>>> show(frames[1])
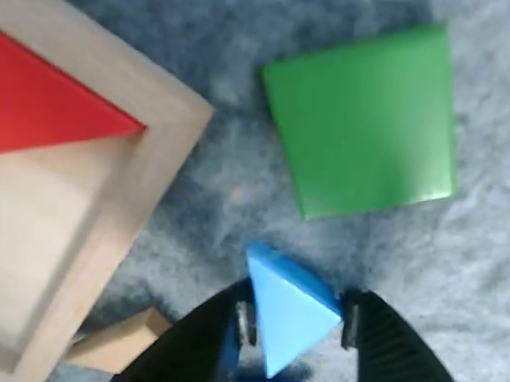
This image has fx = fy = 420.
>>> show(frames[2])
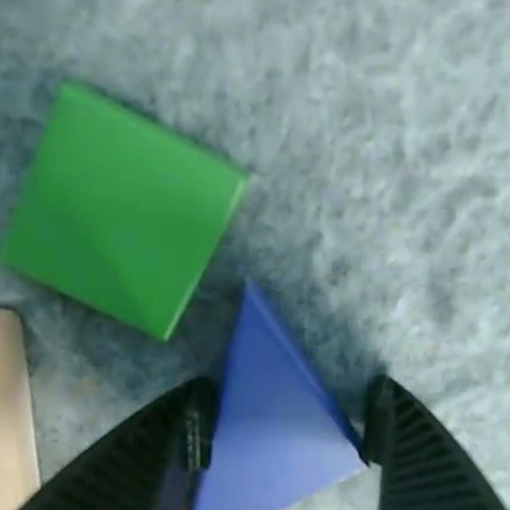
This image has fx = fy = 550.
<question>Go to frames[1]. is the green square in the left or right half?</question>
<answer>Right.</answer>
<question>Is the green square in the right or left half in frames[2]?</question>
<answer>Left.</answer>
